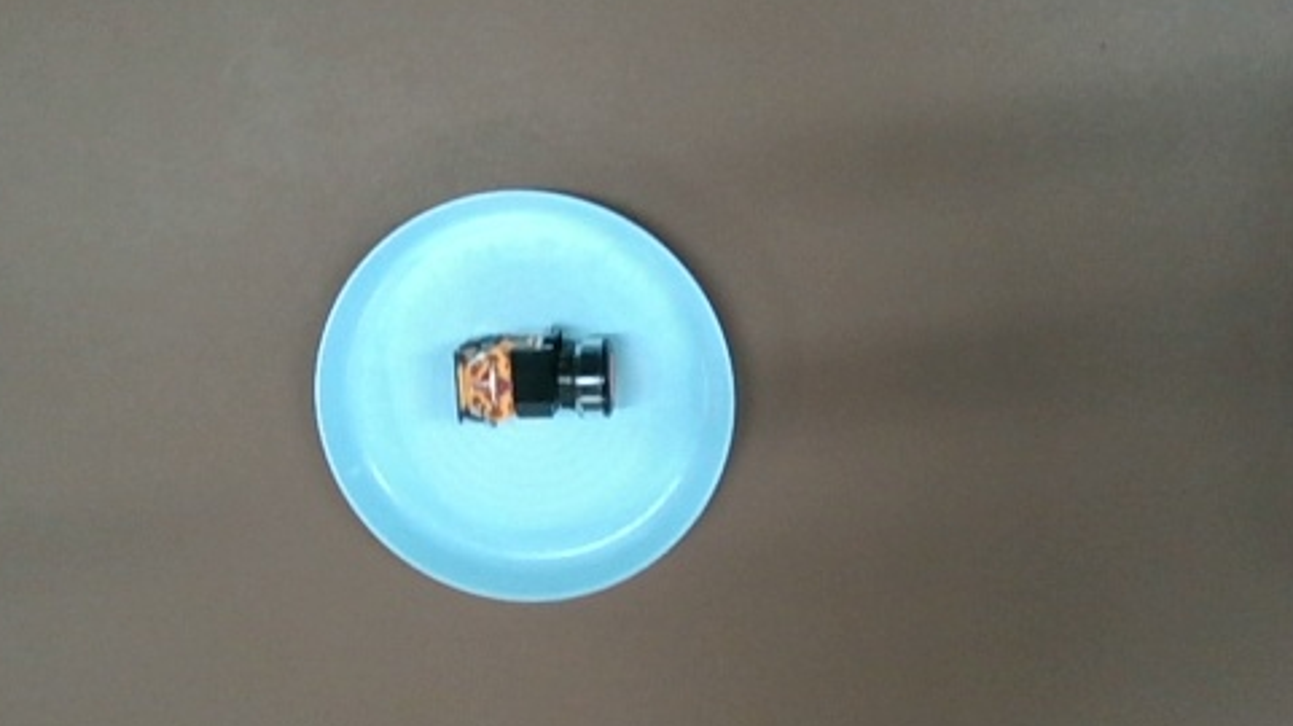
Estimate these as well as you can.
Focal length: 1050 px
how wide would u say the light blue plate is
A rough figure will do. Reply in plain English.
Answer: Measured across, the light blue plate comes to 19 centimeters.
